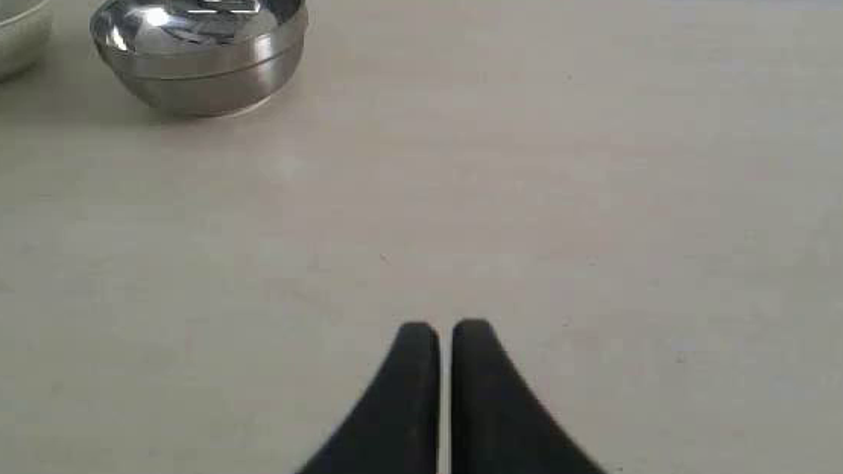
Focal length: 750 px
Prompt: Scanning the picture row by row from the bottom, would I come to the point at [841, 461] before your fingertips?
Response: Yes.

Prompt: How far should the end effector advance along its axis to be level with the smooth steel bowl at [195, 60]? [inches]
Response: Around 14.0 inches to go.

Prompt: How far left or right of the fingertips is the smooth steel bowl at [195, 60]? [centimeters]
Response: 15.2 centimeters to the left, approximately.

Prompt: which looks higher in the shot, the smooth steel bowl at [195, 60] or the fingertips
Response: The smooth steel bowl at [195, 60] is higher in the shot.

